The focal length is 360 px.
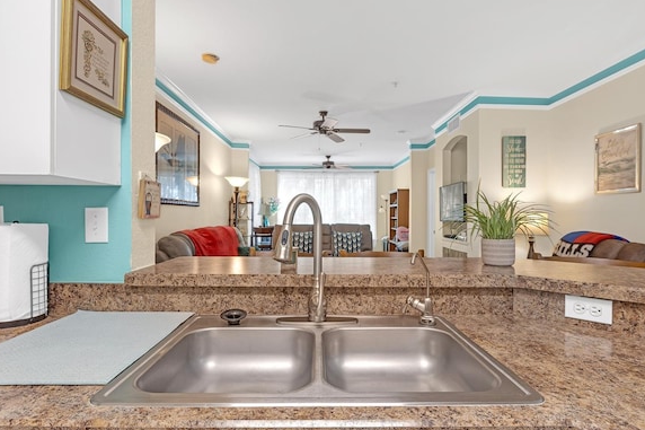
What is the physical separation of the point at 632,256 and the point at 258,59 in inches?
139

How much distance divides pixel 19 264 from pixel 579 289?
157 cm

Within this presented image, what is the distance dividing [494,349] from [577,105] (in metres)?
4.13

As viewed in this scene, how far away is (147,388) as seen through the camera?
0.78 m

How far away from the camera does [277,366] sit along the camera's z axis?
1.03 m

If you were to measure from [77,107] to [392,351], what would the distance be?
1.09m

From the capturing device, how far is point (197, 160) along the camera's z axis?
16.2 feet

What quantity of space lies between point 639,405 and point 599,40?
3503 millimetres

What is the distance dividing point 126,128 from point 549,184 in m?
4.59

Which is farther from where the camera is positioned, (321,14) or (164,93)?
(164,93)

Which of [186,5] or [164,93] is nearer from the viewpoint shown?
[186,5]

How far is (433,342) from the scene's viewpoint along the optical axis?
1014 mm

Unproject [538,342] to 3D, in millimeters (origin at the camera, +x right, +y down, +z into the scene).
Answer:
(543, 320, 904)

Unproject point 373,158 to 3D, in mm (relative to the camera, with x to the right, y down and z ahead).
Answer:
(1251, -1369, 8856)

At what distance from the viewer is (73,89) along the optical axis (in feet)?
3.07

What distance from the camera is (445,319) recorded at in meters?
1.08

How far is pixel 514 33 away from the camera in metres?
2.93

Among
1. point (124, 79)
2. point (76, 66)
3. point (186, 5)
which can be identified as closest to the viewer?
point (76, 66)

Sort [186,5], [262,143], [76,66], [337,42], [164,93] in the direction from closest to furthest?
[76,66]
[186,5]
[337,42]
[164,93]
[262,143]

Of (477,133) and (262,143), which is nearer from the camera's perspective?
(477,133)

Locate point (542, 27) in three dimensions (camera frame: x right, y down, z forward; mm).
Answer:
(1729, -1467, 2831)

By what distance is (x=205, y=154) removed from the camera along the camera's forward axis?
5.39 m

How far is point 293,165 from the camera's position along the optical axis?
9.62 m
